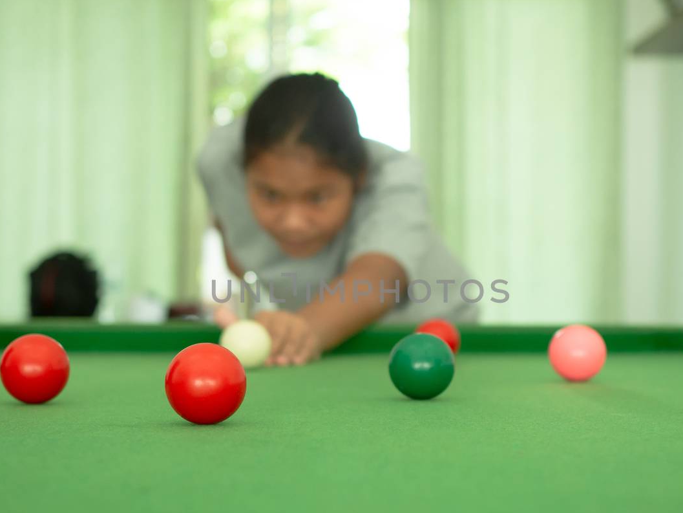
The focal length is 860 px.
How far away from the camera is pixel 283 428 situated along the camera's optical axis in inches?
44.3

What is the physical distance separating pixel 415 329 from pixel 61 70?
454 centimetres

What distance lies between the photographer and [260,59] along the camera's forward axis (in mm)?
6390

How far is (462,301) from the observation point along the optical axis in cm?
308

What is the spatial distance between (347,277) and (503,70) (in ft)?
13.7

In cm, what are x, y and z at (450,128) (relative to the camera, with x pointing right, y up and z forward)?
(77, 90, 609)

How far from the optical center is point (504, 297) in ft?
19.9

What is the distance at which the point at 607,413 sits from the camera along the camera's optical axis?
1.26 m

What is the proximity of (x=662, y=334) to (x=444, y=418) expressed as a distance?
142 cm

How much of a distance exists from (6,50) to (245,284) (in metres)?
3.74

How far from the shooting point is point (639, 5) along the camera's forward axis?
20.3 feet

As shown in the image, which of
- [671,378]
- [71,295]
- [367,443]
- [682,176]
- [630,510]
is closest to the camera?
[630,510]

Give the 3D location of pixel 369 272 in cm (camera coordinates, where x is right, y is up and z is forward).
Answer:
(8, -5, 241)

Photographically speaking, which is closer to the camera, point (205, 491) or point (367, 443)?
point (205, 491)

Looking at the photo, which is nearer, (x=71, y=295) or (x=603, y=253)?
(x=71, y=295)

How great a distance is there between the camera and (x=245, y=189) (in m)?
2.87

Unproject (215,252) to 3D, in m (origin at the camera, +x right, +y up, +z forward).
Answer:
(-0.90, 0.03, 6.17)

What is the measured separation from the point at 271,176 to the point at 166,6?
4075 mm

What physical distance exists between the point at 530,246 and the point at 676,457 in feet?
17.4

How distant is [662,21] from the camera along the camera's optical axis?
5559mm

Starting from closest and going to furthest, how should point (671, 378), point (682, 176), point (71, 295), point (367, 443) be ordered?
point (367, 443) < point (671, 378) < point (71, 295) < point (682, 176)

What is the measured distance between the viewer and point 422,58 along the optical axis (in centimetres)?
610

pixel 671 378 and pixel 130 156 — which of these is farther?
pixel 130 156
